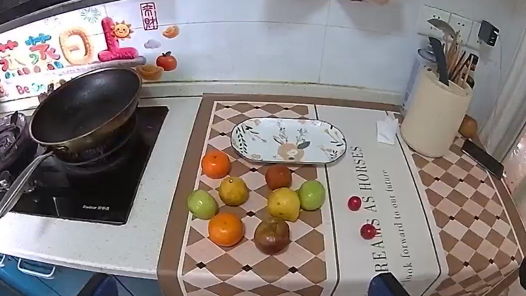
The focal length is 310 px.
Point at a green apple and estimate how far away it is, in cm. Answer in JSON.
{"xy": [312, 191], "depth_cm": 59.7}
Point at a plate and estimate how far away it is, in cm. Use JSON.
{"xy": [270, 138], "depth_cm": 75.8}
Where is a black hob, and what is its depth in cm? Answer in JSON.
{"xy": [102, 196], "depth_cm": 65.2}
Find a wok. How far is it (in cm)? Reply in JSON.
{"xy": [83, 113], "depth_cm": 75.2}
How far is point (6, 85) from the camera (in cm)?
86.5
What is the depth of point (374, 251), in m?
0.553
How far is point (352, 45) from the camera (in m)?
0.748
